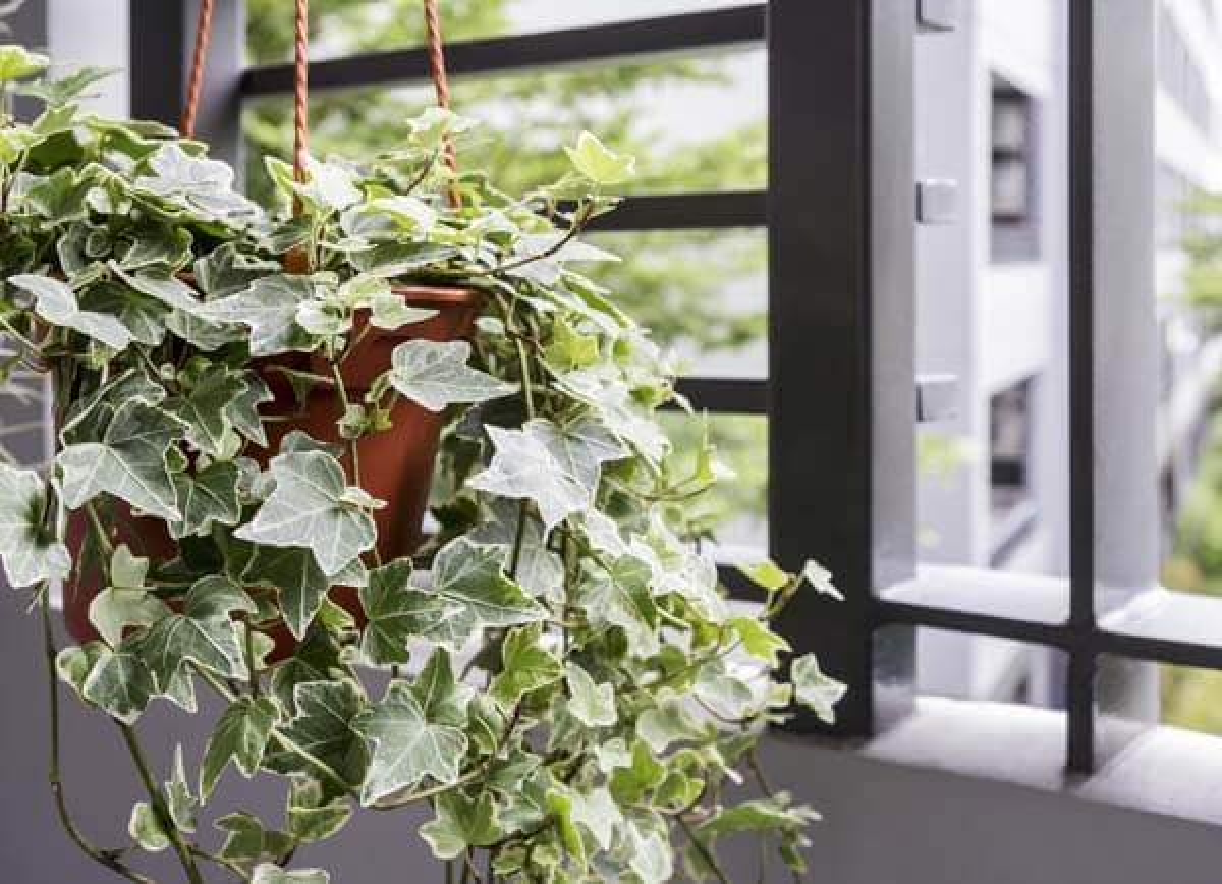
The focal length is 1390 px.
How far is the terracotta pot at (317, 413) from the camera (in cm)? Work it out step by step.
Edge pixels: (68, 633), (482, 300)
True span ≈ 24.9 cm
Apparent span = √((482 − 68)² + (633 − 300)²) = 531 px
Distance = focal length × true span / apparent span = 1390 × 24.9 / 531 = 65.2 cm
